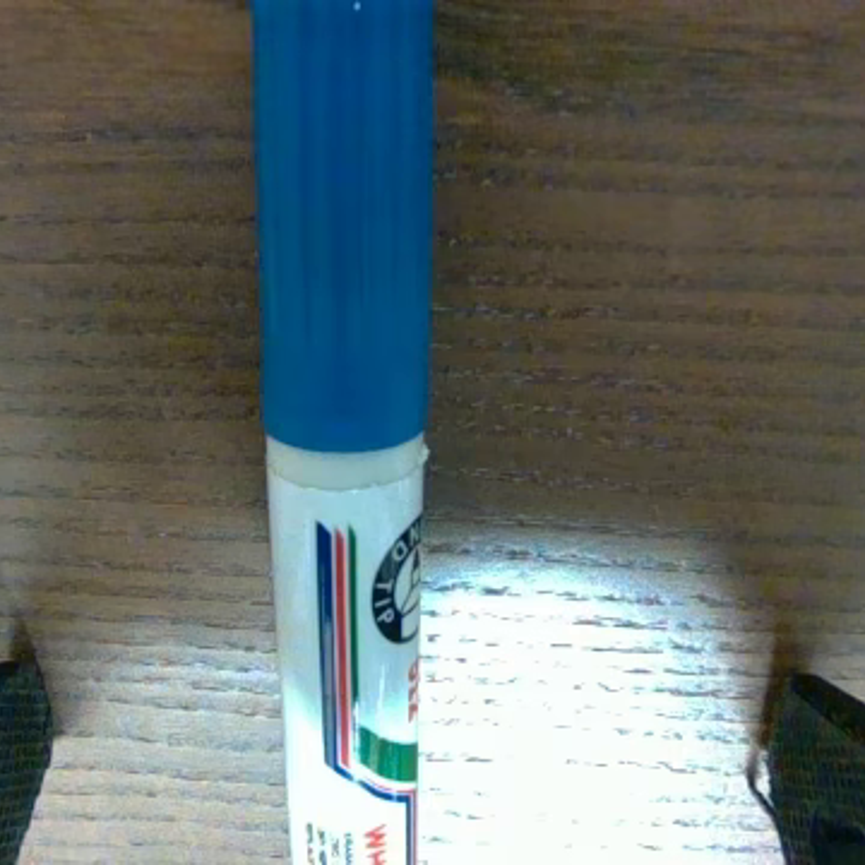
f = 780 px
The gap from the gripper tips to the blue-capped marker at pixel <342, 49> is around 7 centimeters.
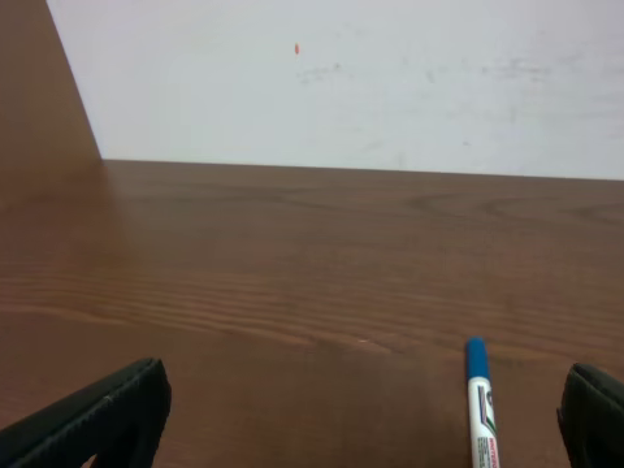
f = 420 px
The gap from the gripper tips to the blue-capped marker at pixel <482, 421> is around 19 centimeters.
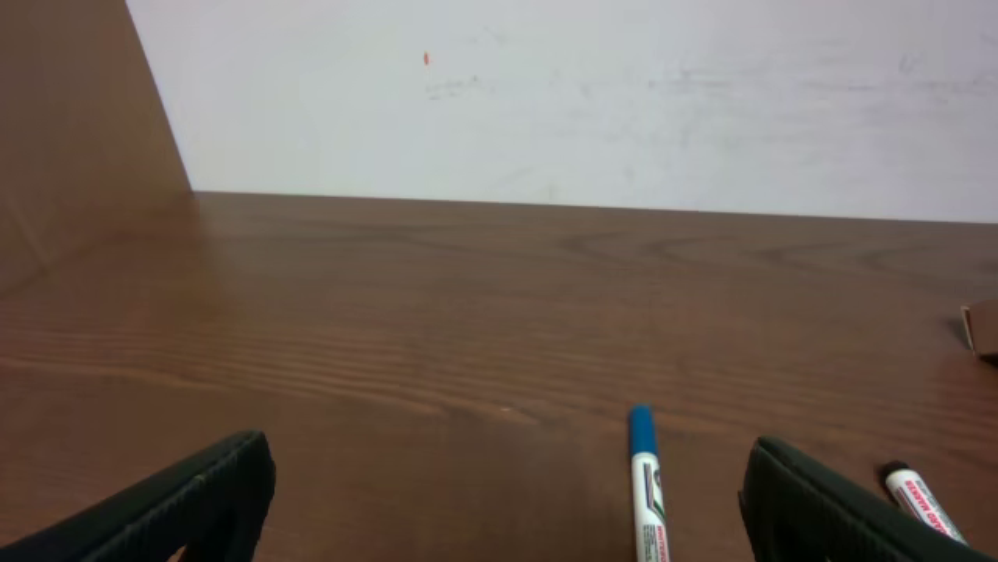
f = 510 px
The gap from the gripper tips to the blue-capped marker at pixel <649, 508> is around 19 centimeters.
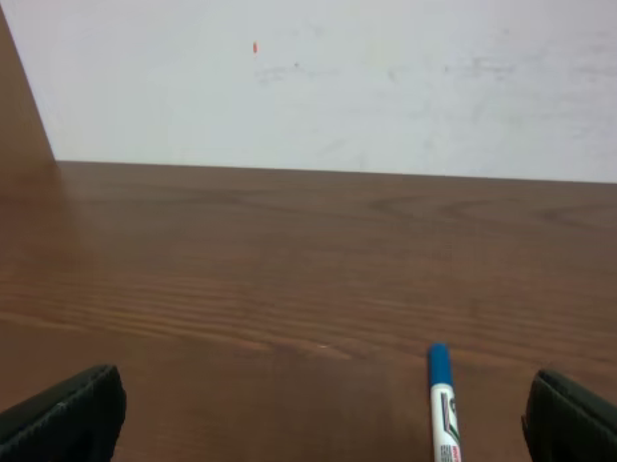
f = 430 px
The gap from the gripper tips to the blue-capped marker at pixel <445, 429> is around 19 centimeters.
